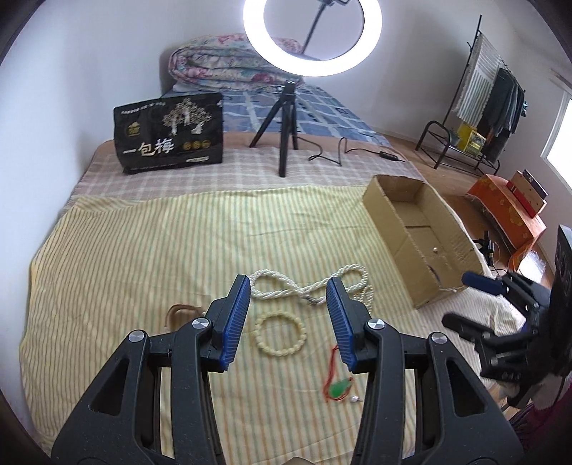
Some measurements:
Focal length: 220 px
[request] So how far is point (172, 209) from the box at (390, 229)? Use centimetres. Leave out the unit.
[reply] 36.3
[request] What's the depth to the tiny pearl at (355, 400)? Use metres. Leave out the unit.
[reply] 0.184
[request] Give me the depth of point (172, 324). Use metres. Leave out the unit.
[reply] 0.208
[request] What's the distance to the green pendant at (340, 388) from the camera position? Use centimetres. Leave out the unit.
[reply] 19.4
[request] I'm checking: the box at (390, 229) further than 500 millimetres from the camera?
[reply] no
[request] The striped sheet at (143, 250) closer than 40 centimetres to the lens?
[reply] yes
